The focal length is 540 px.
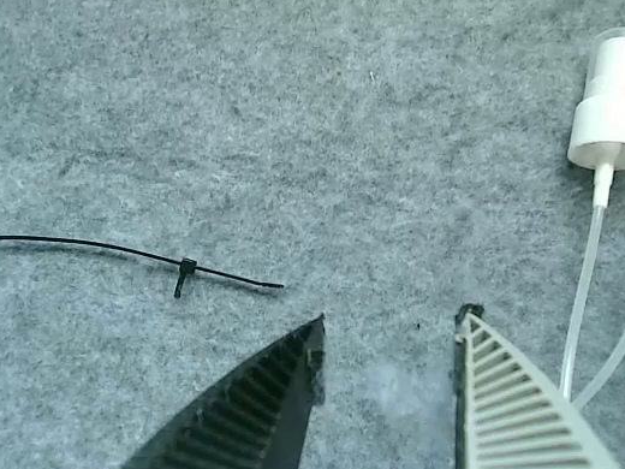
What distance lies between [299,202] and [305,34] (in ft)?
0.208

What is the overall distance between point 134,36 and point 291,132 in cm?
7.4

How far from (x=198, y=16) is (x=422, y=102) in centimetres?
9.1

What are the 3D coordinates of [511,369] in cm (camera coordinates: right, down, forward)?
(4.1, 2.8, 10.9)

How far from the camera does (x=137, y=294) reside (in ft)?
0.644

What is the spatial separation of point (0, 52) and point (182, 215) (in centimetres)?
10.2

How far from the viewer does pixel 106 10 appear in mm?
218

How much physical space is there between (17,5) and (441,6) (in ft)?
0.545

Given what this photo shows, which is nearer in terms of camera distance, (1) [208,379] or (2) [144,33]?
(1) [208,379]

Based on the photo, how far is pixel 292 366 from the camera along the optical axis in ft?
0.396

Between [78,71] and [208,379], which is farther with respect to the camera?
[78,71]

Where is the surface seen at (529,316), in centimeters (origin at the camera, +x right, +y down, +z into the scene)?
(7.1, 2.7, 17.4)

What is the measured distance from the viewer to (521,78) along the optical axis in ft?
0.618

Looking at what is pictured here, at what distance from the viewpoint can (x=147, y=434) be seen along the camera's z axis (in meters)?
0.187

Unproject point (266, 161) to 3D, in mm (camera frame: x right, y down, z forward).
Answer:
(-17, -26, 197)

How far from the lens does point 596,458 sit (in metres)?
0.081

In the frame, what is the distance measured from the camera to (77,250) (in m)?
0.203

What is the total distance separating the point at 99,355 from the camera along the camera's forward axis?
0.194m

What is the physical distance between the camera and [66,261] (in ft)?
0.664

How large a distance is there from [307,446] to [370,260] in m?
0.066
